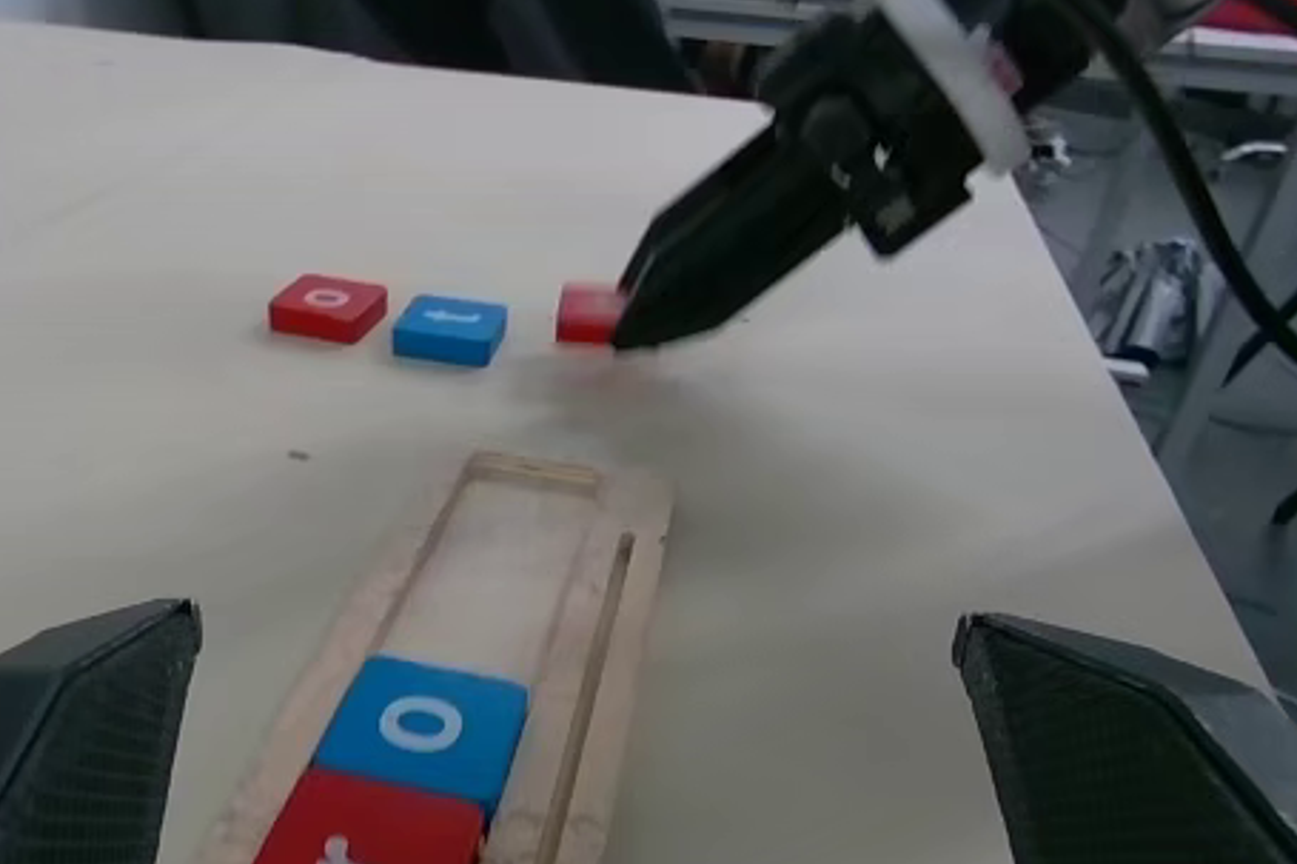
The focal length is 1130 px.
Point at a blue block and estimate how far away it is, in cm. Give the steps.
Pixel: (434, 728)
Edge pixels: (344, 699), (511, 756)
Apparent size = √((511 − 344)² + (756 − 699)²) = 176 px
True size ≈ 3.3 cm
Distance = focal length × true size ÷ apparent size = 1130 × 3.3 ÷ 176 = 21.2 cm
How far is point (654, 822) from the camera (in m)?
0.21
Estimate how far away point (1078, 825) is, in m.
0.08
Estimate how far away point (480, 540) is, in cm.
27.5
